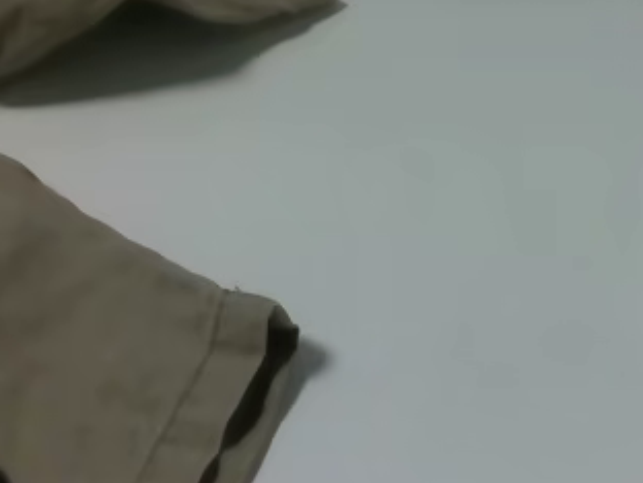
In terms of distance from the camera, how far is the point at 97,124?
1.692ft

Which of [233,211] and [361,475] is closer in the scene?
[361,475]

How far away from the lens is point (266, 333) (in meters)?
0.432

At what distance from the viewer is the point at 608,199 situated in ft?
1.542

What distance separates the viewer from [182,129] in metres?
0.511

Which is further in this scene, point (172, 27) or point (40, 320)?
point (172, 27)

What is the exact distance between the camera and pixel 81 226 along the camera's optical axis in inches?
18.27

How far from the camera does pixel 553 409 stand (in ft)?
1.355

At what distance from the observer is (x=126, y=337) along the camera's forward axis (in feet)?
1.426

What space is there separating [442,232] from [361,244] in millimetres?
31

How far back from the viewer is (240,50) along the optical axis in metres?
0.540

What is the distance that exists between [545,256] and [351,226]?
0.244ft

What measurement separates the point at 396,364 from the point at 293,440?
45 mm

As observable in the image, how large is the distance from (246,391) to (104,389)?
0.048m

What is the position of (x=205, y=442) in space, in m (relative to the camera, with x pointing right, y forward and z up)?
(-0.037, 0.412, -0.065)

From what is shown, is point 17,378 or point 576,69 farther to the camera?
point 576,69

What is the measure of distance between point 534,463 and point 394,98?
7.01 inches

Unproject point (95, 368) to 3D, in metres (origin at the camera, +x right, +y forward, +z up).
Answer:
(-0.075, 0.431, -0.043)

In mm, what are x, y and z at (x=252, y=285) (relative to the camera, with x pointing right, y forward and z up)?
(-25, 457, -16)

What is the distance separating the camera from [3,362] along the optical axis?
0.435m

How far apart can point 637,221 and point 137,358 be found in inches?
7.49
